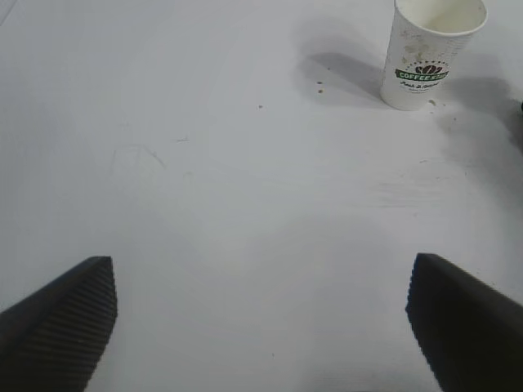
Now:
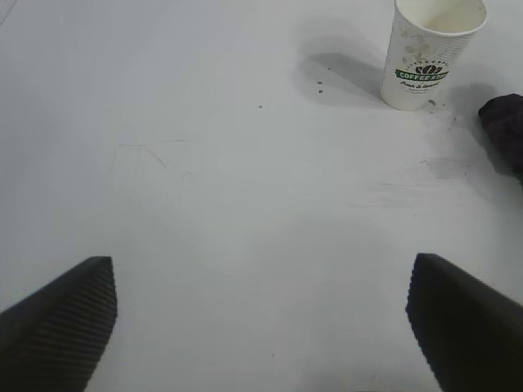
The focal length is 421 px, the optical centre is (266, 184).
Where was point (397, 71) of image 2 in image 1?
[397, 71]
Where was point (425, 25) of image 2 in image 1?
[425, 25]
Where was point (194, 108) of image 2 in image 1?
[194, 108]
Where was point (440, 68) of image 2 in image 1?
[440, 68]
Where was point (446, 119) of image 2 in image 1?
[446, 119]
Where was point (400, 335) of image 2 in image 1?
[400, 335]
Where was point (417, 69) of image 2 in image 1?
[417, 69]
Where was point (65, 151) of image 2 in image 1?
[65, 151]
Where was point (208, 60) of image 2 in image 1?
[208, 61]
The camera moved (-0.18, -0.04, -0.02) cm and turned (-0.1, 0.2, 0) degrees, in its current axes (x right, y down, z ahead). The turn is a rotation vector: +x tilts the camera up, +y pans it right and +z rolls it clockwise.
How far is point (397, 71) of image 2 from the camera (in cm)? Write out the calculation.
Match in image 1: (397, 71)
Lens distortion: small
Without the rotation = (397, 71) rotated by (0.1, -0.2, 0) degrees = (395, 70)
Disparity in x = 395 − 397 = -2 px, too small to triangulate
Depth ≈ 42.0 cm
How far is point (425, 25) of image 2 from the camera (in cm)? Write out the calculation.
Match in image 1: (425, 25)
Lens distortion: small
Without the rotation = (425, 25) rotated by (0.1, -0.2, 0) degrees = (423, 24)
Disparity in x = 423 − 425 = -2 px, too small to triangulate
Depth ≈ 42.6 cm
